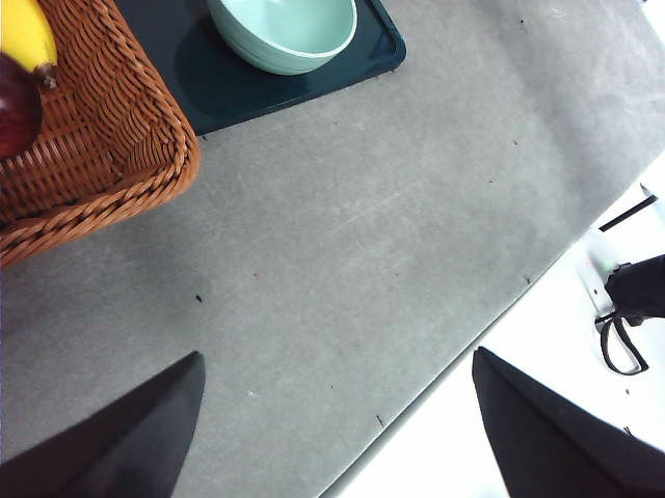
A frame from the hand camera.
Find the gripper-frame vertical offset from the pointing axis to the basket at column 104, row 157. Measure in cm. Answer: Shift 2.0 centimetres up.
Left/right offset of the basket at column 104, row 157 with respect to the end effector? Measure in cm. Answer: That's 15.3 centimetres left.
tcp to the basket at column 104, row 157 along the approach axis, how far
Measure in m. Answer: Still 0.201 metres.
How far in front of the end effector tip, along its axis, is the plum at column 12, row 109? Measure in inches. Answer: 5.8 inches.
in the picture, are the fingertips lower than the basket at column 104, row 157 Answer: Yes.
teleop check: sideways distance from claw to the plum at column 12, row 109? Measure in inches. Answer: About 6.6 inches left.
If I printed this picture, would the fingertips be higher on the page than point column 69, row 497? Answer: Yes.
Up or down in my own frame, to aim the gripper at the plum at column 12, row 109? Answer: Shift up.
